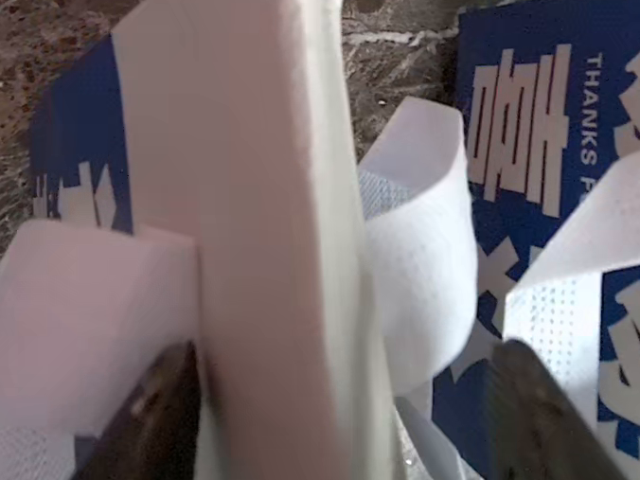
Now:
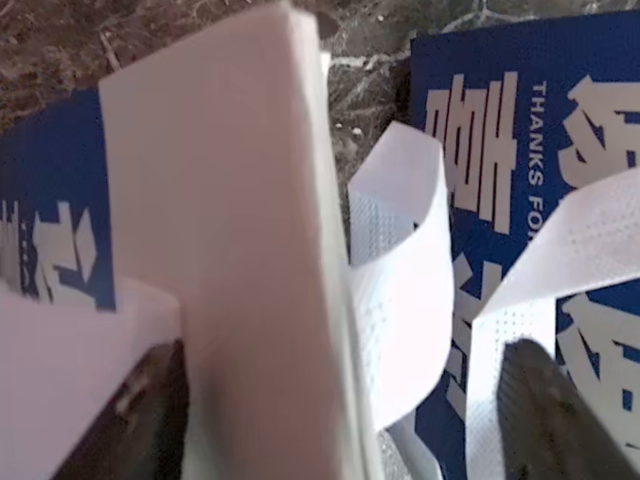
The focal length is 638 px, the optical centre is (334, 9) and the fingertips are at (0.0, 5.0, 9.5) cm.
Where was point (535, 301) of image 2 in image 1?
[576, 277]
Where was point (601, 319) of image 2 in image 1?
out of view
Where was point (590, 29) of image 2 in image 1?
out of view
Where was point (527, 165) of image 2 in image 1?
[580, 143]
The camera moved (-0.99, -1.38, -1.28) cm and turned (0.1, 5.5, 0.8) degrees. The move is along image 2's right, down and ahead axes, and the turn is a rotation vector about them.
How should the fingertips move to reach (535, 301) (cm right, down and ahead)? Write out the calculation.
Same point in image 1: (576, 277)
Lens distortion: small, but non-square pixels can throw off triangulation
Depth: about 17.5 cm
Right of the camera: about 5.5 cm
Down from the camera: about 7.5 cm
From the fingertips = (right, down, depth) - fingertips = (5.5, 7.5, 17.5) - (0.0, 5.0, 9.5) = (5.5, 2.5, 8.0) cm
Is that point where the fingertips would close? no
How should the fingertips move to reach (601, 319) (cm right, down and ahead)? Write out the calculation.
Same point in image 1: out of view, so can't triangulate
Depth: about 24.2 cm
Right of the camera: about 10.2 cm
Down from the camera: about 11.0 cm
From the fingertips = (right, down, depth) - fingertips = (10.2, 11.0, 24.2) - (0.0, 5.0, 9.5) = (10.2, 6.0, 14.7) cm
Is that point where the fingertips would close? no
